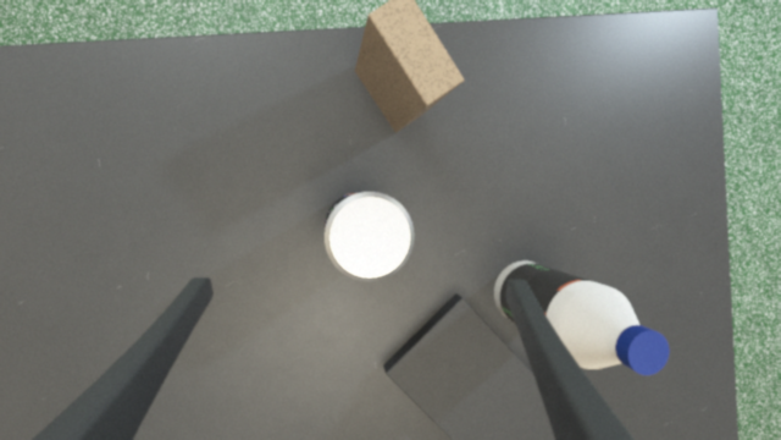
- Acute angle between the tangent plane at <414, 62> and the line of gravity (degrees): 90 deg
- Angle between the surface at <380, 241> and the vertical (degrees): 90 deg
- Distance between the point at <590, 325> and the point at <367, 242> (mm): 173 mm
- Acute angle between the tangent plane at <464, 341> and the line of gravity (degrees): 90 deg
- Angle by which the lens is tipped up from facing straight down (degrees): 9 deg
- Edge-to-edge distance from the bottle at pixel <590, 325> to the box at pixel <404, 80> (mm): 182 mm
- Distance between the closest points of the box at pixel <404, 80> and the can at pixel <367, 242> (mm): 67 mm
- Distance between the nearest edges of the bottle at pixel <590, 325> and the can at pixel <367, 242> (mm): 126 mm
